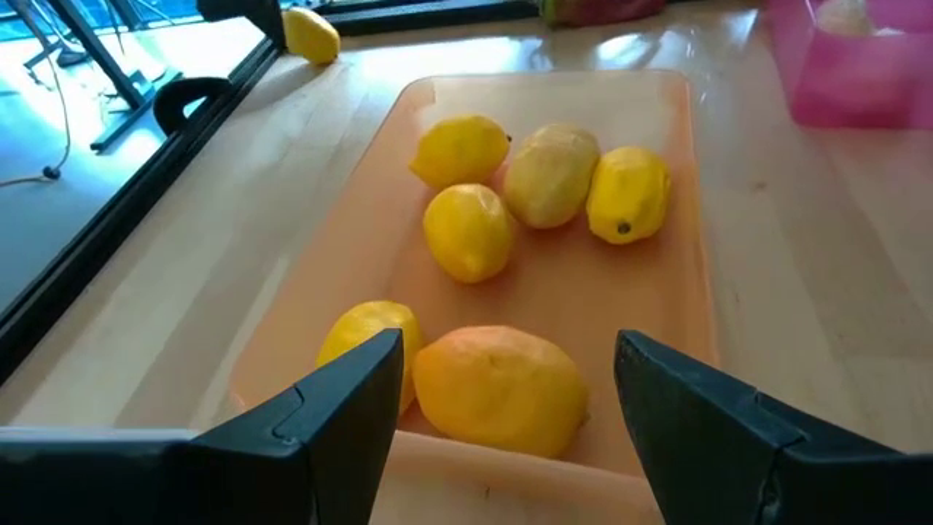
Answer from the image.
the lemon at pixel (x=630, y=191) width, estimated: 4.3 cm
